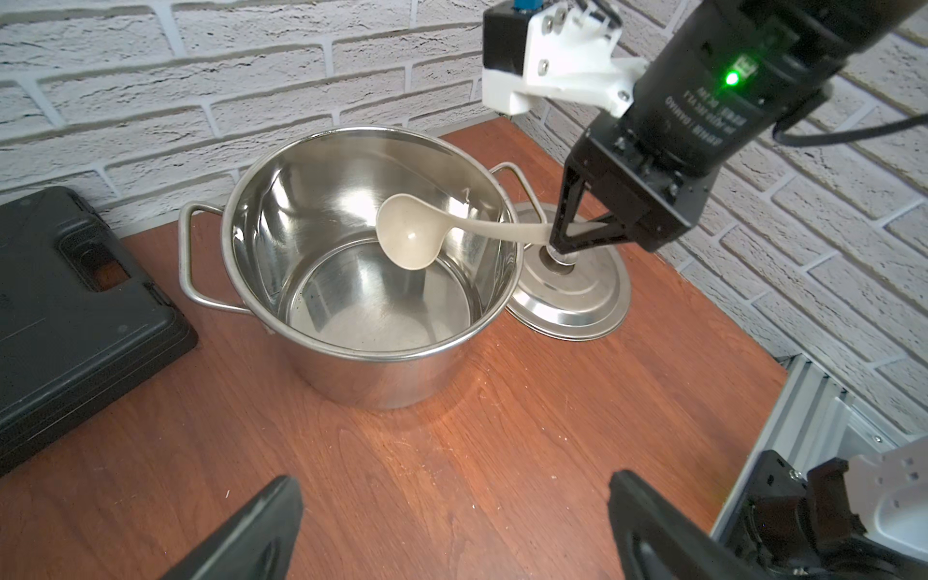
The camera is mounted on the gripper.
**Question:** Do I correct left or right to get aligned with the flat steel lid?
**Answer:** right

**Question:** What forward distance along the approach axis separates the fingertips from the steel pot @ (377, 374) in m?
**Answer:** 0.155

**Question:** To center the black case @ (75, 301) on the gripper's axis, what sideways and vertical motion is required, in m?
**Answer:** left by 0.363, down by 0.053

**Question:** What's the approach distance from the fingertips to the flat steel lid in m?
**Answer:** 0.365

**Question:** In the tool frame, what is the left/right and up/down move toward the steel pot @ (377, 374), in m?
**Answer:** left by 0.067, down by 0.090

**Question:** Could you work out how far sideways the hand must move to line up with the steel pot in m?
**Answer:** left by 0.067

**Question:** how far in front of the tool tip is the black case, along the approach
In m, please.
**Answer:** 0.213

